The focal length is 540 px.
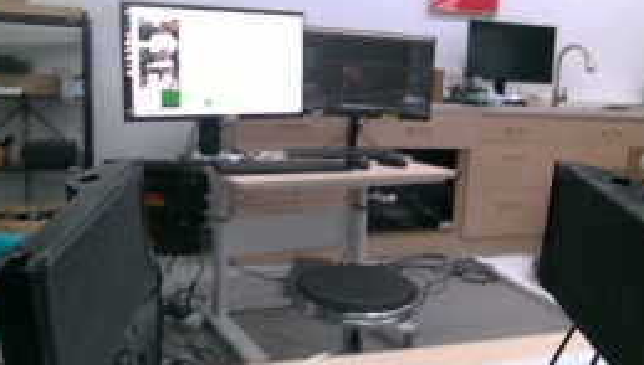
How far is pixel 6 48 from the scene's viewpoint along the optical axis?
9.284 ft

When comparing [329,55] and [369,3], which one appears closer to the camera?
[329,55]

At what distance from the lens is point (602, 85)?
12.804ft

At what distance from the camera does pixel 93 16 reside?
2.927 meters

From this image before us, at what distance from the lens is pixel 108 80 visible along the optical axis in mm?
2995

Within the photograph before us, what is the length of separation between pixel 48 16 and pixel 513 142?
2612 mm

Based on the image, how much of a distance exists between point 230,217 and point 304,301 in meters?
0.707

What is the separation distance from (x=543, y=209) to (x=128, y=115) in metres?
2.545

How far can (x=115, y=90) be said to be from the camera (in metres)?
3.013

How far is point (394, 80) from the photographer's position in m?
2.108

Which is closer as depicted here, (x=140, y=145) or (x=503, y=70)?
(x=140, y=145)

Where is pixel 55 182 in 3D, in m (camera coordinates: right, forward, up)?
(-1.494, 2.952, 0.000)

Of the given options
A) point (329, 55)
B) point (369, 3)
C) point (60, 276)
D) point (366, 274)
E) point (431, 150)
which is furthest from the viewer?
point (369, 3)

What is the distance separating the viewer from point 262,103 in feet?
6.090

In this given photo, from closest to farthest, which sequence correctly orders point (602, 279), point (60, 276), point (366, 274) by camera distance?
point (60, 276) < point (602, 279) < point (366, 274)

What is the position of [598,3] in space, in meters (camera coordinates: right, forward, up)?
(1.928, 3.825, 1.256)

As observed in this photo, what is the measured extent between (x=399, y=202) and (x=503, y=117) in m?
0.766

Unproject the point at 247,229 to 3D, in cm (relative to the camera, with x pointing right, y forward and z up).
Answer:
(-27.6, 198.6, -17.3)

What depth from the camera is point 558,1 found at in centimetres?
374.7

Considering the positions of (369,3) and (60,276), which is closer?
(60,276)

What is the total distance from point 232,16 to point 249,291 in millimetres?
1257

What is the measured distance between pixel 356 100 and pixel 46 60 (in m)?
1.888

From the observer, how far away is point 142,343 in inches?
66.33
